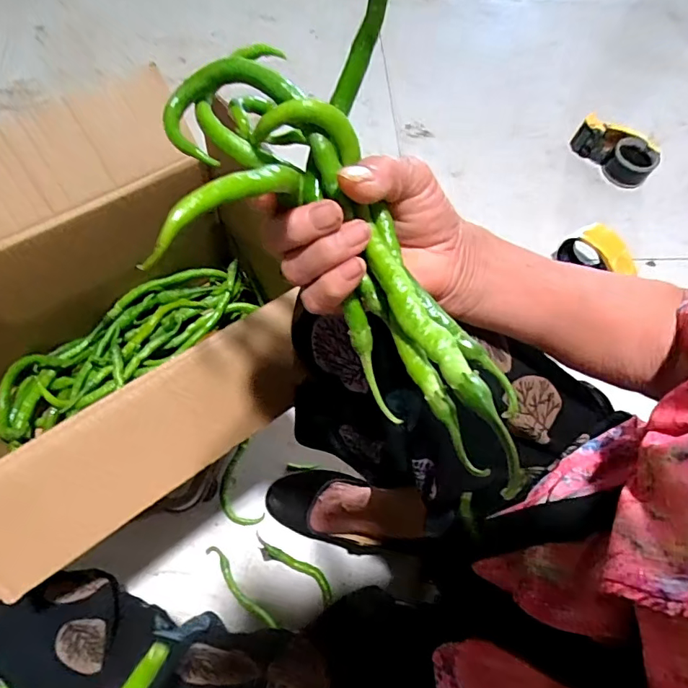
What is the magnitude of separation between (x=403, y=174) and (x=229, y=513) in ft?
1.897

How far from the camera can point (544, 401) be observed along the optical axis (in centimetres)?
38.8

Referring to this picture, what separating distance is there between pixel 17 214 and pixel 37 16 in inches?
38.63

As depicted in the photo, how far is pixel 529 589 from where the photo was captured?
1.133 ft

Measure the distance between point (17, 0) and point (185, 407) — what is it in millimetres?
1235

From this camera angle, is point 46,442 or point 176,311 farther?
point 176,311

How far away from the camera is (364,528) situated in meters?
0.620

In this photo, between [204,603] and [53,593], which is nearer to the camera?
[53,593]

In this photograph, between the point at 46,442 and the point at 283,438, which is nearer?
the point at 46,442

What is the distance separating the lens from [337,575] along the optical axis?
0.664m

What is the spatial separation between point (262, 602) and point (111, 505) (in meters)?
0.318

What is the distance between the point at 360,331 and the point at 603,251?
85.3cm

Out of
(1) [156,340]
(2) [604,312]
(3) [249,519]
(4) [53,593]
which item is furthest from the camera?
(3) [249,519]

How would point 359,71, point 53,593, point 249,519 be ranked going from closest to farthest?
point 359,71 → point 53,593 → point 249,519

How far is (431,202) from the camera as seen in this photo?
270mm

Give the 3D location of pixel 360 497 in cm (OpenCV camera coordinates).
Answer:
(2.2, 20.5, 64.0)

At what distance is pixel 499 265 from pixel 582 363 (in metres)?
0.111

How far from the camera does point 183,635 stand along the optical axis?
41.2 cm

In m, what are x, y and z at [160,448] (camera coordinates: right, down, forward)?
(-0.164, 0.093, 0.428)

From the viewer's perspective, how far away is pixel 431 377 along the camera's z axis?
0.763 feet

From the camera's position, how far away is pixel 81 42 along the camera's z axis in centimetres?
110.5

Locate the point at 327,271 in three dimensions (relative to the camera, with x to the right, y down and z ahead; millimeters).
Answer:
(-9, -37, 247)

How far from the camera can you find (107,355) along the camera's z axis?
0.568 meters
